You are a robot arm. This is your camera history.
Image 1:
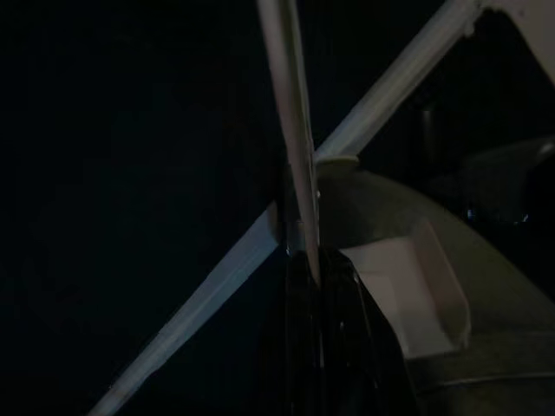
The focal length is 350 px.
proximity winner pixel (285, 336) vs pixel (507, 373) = pixel (285, 336)
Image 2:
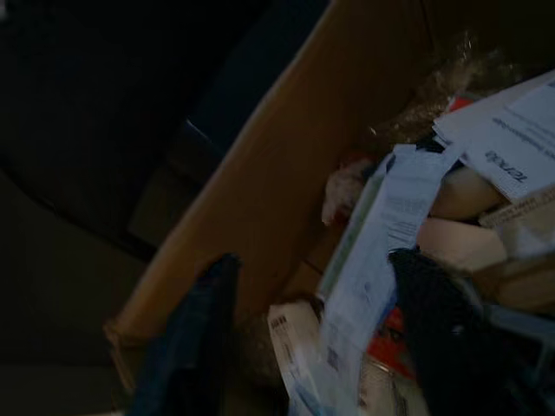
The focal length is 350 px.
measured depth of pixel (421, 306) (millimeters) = 87
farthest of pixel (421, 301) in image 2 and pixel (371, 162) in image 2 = pixel (371, 162) in image 2
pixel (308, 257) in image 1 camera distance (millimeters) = 88
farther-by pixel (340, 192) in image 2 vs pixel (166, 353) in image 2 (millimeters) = 244
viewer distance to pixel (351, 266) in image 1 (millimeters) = 87
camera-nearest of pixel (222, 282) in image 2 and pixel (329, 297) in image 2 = pixel (222, 282) in image 2
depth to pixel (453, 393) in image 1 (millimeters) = 107
